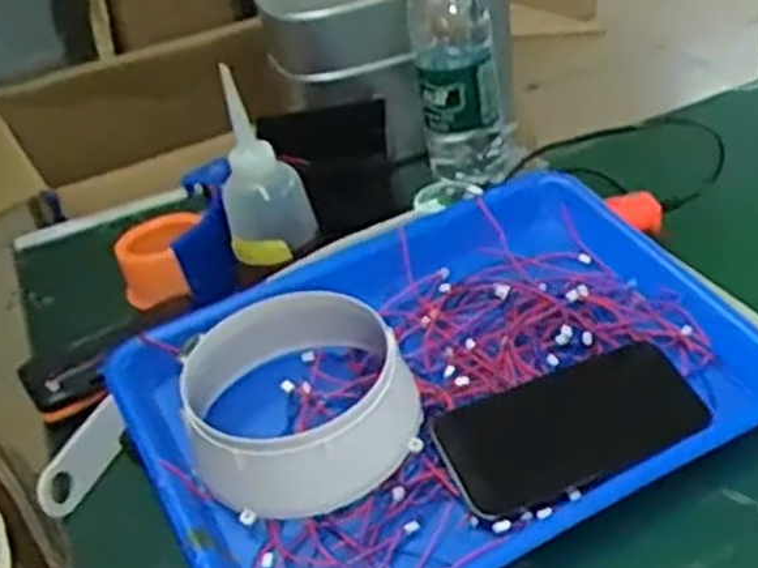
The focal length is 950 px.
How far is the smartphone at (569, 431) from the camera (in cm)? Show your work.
Opposite edges: (452, 477), (690, 385)
Physical size parallel to the image plane ≈ 14.0 cm
Size in pixels = sqrt((690 - 452)^2 + (477 - 385)^2) = 255 px
Distance from the camera = focal length * physical size / size in pixels = 950 * 14.0 / 255 = 52.2 cm
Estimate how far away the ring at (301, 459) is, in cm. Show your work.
Opposite edges: (182, 405), (421, 405)
Physical size parallel to the image plane ≈ 13.5 cm
Size in pixels = 421 - 182 = 239 px
Distance from the camera = focal length * physical size / size in pixels = 950 * 13.5 / 239 = 53.7 cm
